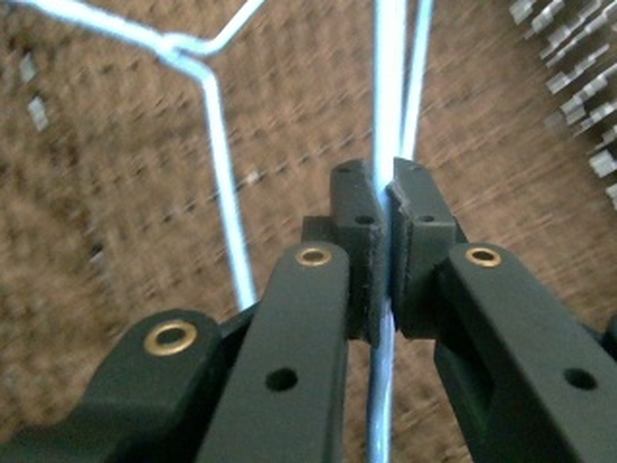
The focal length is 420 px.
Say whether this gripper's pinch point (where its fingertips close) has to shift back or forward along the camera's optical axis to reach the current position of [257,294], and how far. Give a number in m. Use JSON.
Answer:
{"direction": "forward", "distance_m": 0.082}

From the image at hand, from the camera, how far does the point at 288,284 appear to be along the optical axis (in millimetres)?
73

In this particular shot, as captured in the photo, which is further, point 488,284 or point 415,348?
point 415,348

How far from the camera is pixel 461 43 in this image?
0.731 ft

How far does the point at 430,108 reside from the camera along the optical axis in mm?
214

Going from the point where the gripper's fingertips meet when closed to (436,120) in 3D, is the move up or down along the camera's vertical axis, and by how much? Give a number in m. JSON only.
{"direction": "up", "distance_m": 0.053}

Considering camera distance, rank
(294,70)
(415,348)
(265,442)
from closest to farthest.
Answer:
(265,442), (415,348), (294,70)

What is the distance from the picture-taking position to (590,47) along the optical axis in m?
0.192

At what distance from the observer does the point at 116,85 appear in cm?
20.3

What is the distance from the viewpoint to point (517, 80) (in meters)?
0.221

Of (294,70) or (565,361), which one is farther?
(294,70)

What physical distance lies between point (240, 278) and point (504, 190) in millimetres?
139

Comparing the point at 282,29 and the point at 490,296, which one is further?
the point at 282,29

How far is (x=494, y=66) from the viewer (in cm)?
22.2

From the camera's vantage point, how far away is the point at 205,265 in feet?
0.622

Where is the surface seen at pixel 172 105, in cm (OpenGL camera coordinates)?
(-6.3, 5.9, -20.3)

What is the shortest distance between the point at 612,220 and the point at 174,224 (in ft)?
0.728

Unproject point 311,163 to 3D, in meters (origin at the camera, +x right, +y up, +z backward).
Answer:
(0.002, 0.033, -0.203)

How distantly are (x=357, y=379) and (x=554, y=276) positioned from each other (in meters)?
0.112

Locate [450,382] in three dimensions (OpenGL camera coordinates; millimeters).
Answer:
(28, -30, -79)

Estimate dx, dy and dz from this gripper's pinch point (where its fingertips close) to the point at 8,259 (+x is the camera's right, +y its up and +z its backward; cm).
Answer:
(-9.8, -1.2, -1.8)

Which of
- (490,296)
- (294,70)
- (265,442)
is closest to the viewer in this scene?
(265,442)

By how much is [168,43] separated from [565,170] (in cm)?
21.4

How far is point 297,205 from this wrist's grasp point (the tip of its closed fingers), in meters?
0.094

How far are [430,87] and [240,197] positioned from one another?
11.5 centimetres

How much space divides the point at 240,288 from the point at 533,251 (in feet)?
0.476

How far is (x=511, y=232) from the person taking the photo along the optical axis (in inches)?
8.01
